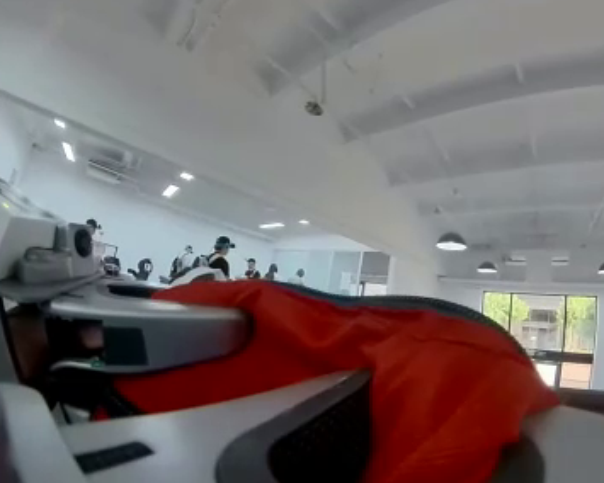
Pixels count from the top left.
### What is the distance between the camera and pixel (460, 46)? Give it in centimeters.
Estimated at 189.3 centimeters.

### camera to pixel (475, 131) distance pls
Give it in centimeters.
The camera is 293.5 centimeters from pixel (475, 131).

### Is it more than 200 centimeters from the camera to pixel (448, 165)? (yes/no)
Yes.

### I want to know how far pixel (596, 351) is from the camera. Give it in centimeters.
Approximately 327.8 centimeters.

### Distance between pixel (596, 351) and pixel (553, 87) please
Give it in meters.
I get 6.620 meters.

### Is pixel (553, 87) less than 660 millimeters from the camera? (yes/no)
No.

